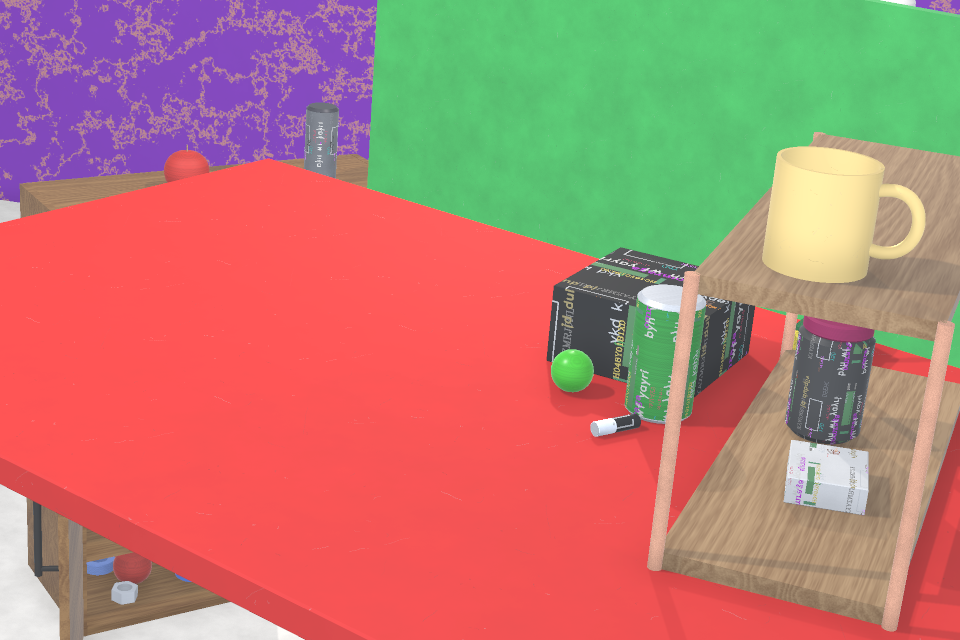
- distance from camera to the jar at (829, 380): 1.53 meters
- camera depth of the can at (659, 352): 1.59 meters
- the mug at (831, 215) camera depth: 1.24 meters
- Euclidean the battery at (615, 424)–the spot at (745, 354): 0.28 meters
